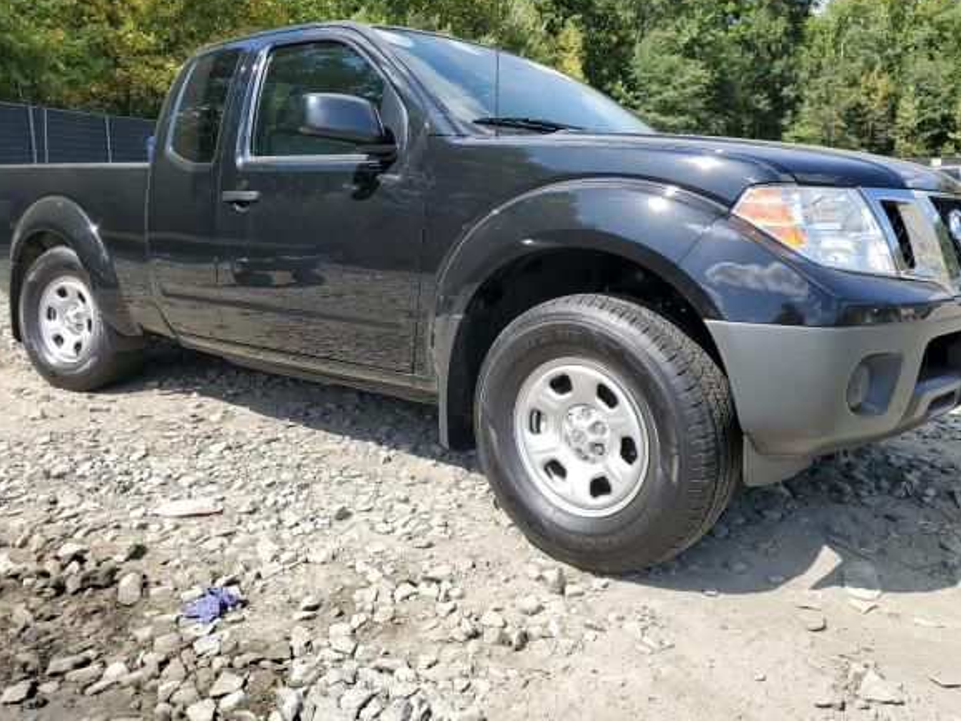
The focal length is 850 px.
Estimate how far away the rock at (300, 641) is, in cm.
234.2
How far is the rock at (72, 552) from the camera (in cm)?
282.0
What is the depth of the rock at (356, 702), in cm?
208.2
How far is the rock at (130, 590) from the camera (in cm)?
260.2
